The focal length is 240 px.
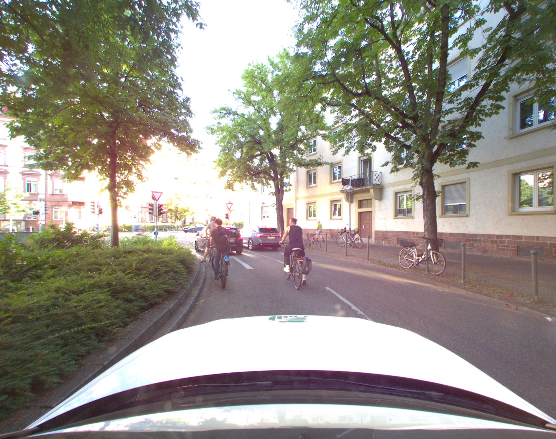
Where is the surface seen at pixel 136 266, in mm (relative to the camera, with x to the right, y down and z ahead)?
(-2724, 913, 4699)

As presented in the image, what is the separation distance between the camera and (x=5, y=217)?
33924mm

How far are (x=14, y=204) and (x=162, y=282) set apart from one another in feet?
133

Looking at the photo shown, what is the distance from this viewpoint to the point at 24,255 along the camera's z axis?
4.68 meters

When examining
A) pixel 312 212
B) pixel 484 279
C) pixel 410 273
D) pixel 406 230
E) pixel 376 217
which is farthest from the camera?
pixel 312 212

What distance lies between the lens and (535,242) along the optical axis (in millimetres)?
8367

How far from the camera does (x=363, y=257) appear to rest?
1060 centimetres

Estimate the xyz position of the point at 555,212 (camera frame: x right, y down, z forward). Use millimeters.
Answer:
(9547, -233, 7904)

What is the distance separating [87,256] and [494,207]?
46.5 feet

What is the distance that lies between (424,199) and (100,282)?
10.1 metres

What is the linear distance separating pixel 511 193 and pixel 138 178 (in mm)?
15415

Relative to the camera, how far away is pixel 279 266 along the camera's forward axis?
29.1 ft

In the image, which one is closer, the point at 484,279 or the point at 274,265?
the point at 484,279

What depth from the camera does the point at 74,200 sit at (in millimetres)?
36209

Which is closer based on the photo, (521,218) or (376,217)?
(521,218)

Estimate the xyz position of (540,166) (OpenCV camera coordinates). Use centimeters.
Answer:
(946, -188, 834)

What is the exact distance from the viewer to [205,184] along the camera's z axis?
211 feet

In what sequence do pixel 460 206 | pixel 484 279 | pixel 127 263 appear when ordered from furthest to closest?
pixel 460 206 → pixel 484 279 → pixel 127 263

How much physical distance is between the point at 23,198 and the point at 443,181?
149ft

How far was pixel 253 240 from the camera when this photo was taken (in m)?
14.3

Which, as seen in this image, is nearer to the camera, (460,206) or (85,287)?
(85,287)

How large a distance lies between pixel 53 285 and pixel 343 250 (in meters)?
12.0

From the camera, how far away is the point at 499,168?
9.69m
